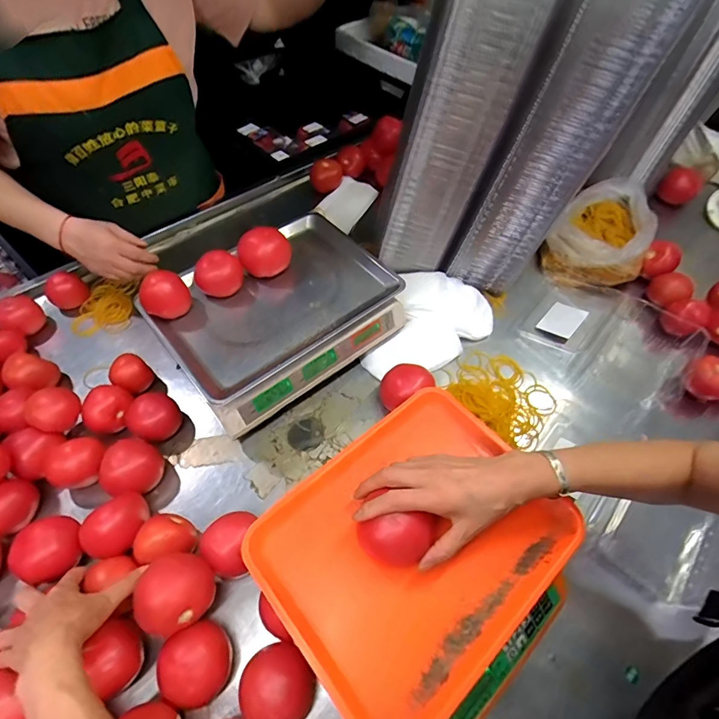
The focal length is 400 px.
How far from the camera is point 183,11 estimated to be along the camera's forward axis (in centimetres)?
64.8

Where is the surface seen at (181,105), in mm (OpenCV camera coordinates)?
(-317, -451, 719)

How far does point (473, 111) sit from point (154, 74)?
1.610 feet

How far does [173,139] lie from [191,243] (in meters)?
0.26

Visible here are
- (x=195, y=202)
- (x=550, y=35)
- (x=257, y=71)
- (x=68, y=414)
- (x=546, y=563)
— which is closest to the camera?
(x=546, y=563)

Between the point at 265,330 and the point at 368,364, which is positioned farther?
the point at 368,364

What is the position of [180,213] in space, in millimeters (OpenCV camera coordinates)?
(-380, -310, 855)

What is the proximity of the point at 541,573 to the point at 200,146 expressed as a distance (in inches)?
37.32

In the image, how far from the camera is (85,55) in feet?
1.84

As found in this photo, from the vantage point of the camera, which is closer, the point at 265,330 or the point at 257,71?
the point at 265,330

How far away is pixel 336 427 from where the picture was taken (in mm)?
618

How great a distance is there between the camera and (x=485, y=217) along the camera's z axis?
64.4 cm

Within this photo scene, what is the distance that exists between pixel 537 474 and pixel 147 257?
664mm

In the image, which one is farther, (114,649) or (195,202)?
(195,202)

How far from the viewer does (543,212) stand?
0.63m

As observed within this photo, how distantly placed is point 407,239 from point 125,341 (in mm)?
526

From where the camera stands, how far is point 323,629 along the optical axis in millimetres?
373

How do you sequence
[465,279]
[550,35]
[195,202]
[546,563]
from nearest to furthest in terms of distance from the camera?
[546,563], [550,35], [465,279], [195,202]

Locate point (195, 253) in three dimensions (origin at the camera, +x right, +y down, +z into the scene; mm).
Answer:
(-389, -251, 958)

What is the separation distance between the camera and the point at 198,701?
40.5 cm

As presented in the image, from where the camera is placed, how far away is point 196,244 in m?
0.95

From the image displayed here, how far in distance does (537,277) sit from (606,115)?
1.028 feet

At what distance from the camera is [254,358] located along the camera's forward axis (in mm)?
557
